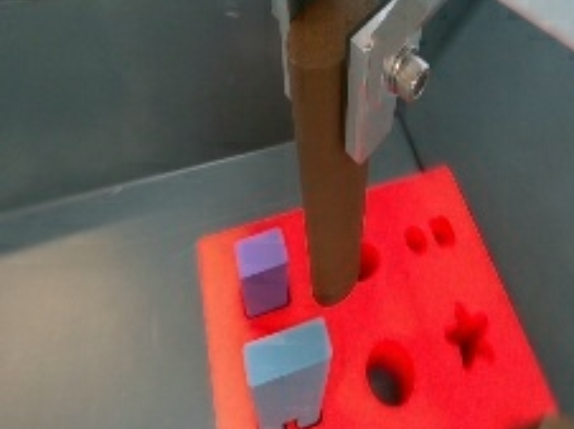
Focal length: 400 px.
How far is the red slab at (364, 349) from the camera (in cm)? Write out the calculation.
Physical span ~ 23.2 cm
Endpoints: (212, 366), (523, 332)
Span in pixels = sqrt((523 - 212)**2 + (366 - 332)**2) = 313 px
Depth = focal length * physical span / span in pixels = 400 * 23.2 / 313 = 29.6 cm
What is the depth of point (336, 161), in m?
0.149
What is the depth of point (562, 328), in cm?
30.9
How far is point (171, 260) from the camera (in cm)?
36.3
